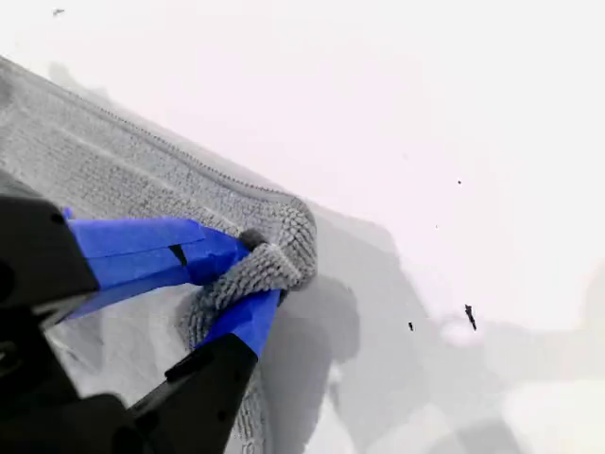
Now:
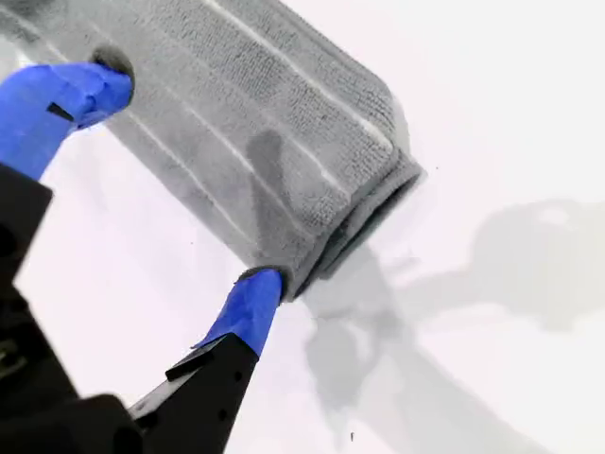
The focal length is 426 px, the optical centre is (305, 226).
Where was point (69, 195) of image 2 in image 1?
out of view
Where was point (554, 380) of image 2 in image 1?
out of view
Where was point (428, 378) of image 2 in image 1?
out of view
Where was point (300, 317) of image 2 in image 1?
out of view
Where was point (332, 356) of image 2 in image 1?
out of view
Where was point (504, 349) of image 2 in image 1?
out of view
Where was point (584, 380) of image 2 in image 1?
out of view
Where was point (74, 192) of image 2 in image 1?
out of view
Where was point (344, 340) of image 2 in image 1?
out of view
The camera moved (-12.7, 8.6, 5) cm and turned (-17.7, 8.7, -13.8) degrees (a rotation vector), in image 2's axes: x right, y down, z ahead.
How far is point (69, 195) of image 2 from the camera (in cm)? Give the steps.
Match in image 1: out of view, so can't triangulate
Estimated depth ≈ 31.3 cm
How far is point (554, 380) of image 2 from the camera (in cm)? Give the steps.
Match in image 1: out of view, so can't triangulate
Estimated depth ≈ 16.1 cm
